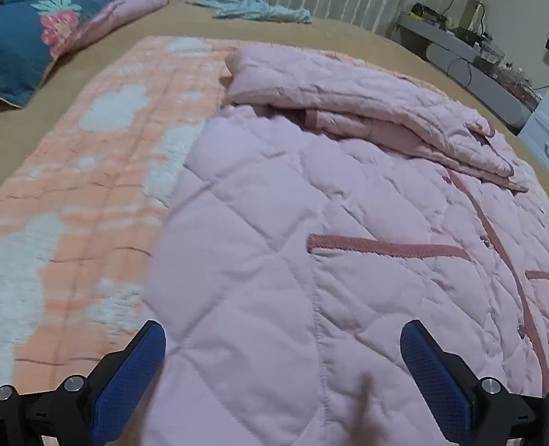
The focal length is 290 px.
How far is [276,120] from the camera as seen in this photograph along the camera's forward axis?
28.1 cm

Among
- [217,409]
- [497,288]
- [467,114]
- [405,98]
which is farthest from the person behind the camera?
[467,114]

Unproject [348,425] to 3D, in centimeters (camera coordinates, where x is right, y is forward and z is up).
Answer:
(3.6, 11.0, -9.7)

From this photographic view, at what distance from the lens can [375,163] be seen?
0.268m

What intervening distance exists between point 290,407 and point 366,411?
3.9 cm

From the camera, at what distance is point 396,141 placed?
1.014 ft

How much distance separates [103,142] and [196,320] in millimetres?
239

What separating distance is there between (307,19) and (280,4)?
148.9 centimetres

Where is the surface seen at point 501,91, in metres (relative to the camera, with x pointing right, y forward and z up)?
(1.423, 1.261, 0.881)

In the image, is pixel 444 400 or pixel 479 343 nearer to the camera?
pixel 444 400

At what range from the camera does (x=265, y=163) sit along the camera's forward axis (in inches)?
8.62

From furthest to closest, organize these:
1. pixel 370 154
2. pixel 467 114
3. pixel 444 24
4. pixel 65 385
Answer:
pixel 444 24 > pixel 467 114 > pixel 370 154 > pixel 65 385

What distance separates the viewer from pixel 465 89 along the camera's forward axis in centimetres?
154.9

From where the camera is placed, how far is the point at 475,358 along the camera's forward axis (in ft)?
0.444

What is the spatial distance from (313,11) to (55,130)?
2732 mm

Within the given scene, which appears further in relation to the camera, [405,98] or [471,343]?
[405,98]

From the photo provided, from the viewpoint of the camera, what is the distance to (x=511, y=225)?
10.58 inches

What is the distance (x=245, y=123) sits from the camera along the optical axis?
26.2 cm

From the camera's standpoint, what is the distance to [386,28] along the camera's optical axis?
2273mm

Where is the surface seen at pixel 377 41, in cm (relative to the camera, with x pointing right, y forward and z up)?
(50.1, 116.5, 91.7)

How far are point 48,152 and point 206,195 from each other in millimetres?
226

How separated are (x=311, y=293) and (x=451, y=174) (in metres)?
0.282
